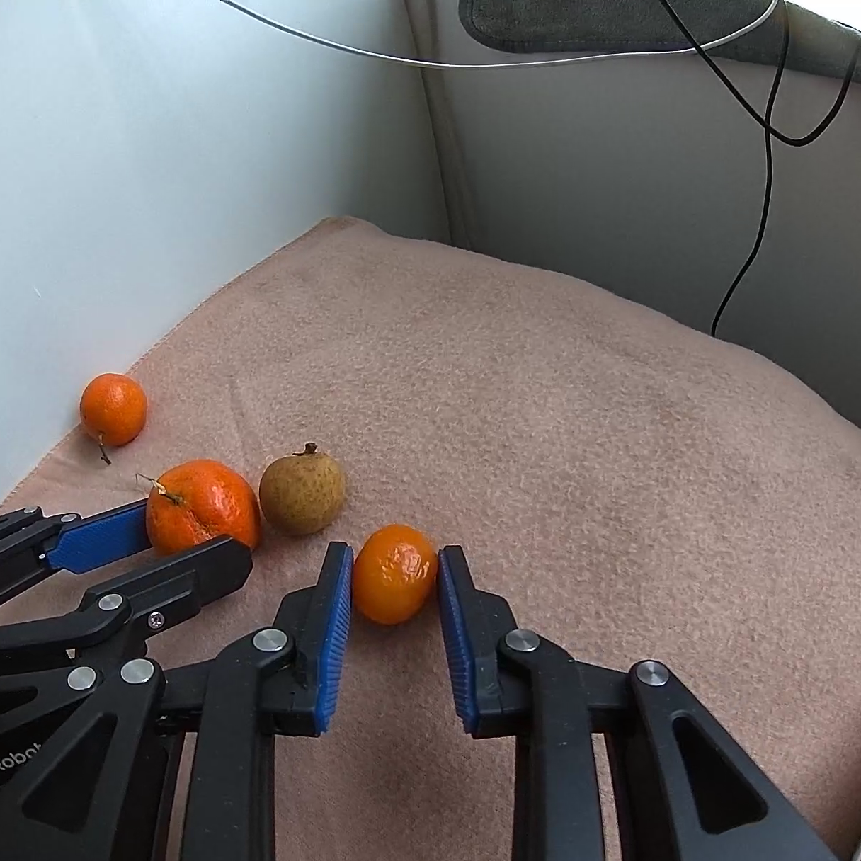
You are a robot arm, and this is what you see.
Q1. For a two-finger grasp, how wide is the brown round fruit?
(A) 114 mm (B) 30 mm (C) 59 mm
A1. B

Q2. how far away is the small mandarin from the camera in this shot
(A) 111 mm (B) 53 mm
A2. A

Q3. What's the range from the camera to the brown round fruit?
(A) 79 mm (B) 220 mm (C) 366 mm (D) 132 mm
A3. D

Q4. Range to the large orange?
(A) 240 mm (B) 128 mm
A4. B

